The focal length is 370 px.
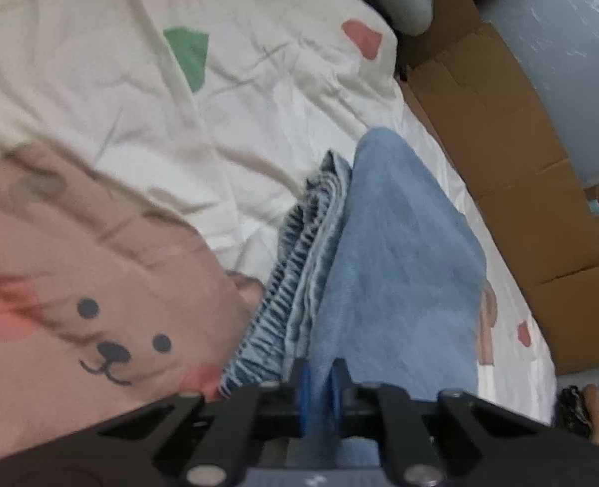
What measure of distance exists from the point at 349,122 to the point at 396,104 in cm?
15.8

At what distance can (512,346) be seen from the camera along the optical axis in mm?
534

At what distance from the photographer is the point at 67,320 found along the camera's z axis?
0.153m

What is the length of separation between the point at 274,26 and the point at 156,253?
0.963ft

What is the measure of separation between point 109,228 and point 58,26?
0.172 m

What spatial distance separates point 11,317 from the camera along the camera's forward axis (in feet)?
0.437

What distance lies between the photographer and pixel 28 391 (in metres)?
0.126

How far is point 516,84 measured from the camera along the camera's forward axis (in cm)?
56.4

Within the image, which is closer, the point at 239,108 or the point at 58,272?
the point at 58,272

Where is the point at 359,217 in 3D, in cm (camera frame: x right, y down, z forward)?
(3.6, -1.6, 22.0)

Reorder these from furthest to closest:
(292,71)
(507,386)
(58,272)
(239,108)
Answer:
(507,386), (292,71), (239,108), (58,272)

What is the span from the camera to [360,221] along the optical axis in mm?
218

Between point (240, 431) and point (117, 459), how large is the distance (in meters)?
0.029

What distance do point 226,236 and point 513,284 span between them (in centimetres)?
62.6

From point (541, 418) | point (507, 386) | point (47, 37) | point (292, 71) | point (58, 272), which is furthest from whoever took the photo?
point (541, 418)

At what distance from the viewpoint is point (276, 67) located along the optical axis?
334 mm

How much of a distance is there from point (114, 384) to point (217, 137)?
0.597ft

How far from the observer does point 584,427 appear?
475 millimetres

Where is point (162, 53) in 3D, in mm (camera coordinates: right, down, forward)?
(-105, -147, 240)

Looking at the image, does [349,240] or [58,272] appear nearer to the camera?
[58,272]

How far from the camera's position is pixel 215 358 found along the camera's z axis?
20.3 centimetres

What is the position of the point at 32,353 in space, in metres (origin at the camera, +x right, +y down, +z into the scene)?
(-0.128, 0.048, 0.135)

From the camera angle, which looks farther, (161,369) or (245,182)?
(245,182)
